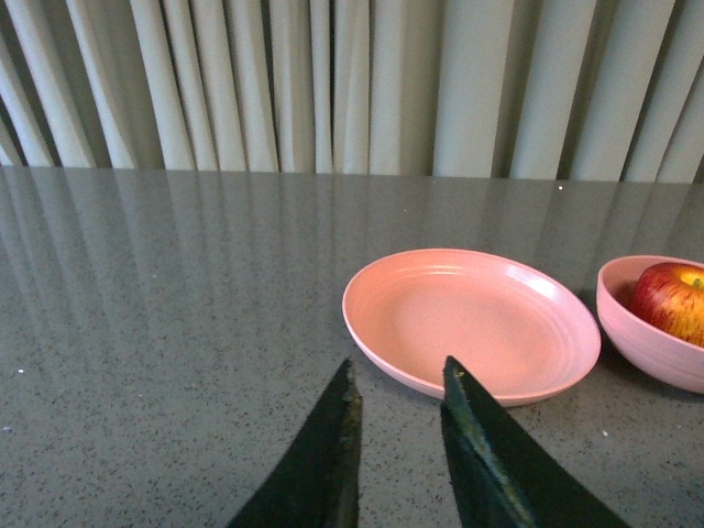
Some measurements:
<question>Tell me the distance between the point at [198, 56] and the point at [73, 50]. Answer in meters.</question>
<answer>around 0.197 m</answer>
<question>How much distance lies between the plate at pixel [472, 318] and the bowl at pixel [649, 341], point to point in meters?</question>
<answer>around 0.130 m</answer>
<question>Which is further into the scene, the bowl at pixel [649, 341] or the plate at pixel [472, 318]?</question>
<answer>the plate</answer>
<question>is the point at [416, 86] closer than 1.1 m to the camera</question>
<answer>yep</answer>
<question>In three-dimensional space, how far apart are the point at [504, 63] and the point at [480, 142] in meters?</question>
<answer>around 0.118 m</answer>
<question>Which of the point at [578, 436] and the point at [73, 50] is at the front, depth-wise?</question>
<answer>the point at [578, 436]</answer>
